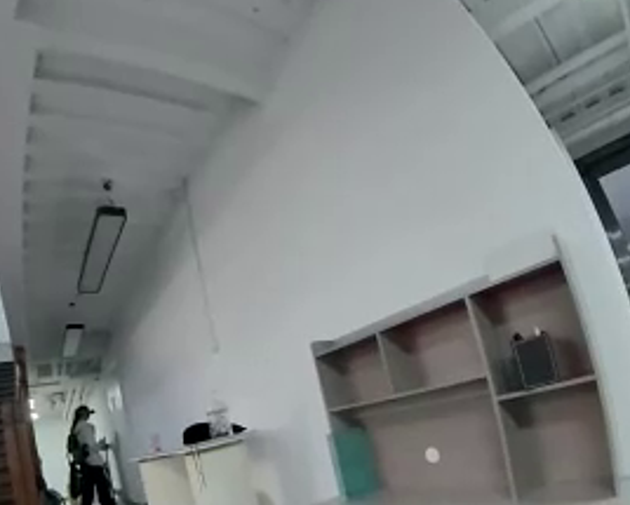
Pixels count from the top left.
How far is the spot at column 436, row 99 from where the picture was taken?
The depth is 1.25 m.
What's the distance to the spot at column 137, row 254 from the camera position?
About 3.30 m.
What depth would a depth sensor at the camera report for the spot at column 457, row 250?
It's roughly 1.11 m from the lens.
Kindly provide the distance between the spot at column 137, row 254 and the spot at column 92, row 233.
Straight line: 1.06 m.
